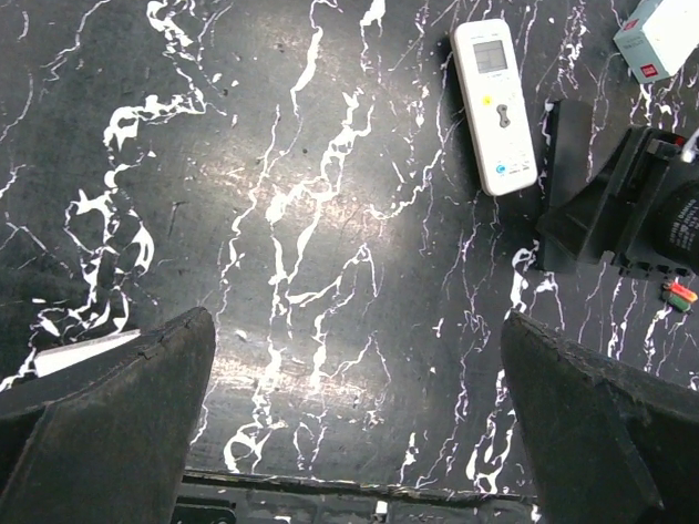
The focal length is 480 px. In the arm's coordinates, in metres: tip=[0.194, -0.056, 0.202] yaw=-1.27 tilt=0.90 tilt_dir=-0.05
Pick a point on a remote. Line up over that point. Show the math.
Remote: at (487, 69)
Where the gripper would land: (247, 274)
Offset right in the image: about 0.176 m
Offset up in the image: about 0.154 m
Image right, in the arm's axes = (cos(yaw), sin(yaw)) = (cos(-1.27), sin(-1.27)) = (0.296, -0.955)
Image up, in the arm's axes = (-sin(yaw), cos(yaw)) = (0.955, 0.296)
Move = offset right * image right + offset up * image up = 0.176 * (0.296, -0.955) + 0.154 * (0.955, 0.296) = (0.199, -0.122) m
New position = tip + move = (0.194, -0.056) + (0.199, -0.122) = (0.393, -0.178) m
Distance to move = sqrt(0.199^2 + (-0.122)^2) = 0.233 m
Lined up to begin with (within 0.02 m)? 0.233 >= 0.02, so no
